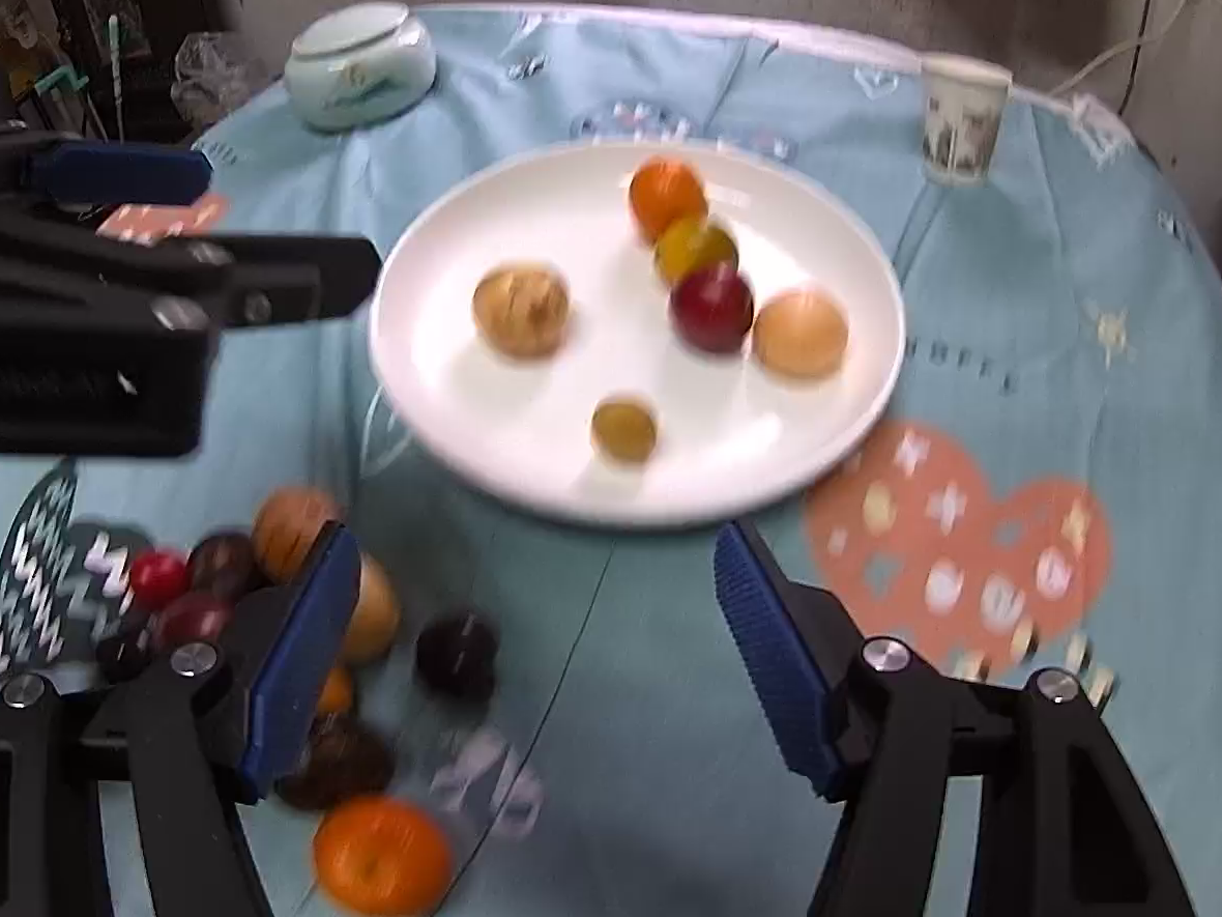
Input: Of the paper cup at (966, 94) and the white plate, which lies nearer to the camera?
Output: The white plate.
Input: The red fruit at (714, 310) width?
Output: 1.5 inches.
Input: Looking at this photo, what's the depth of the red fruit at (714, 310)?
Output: 10.6 inches.
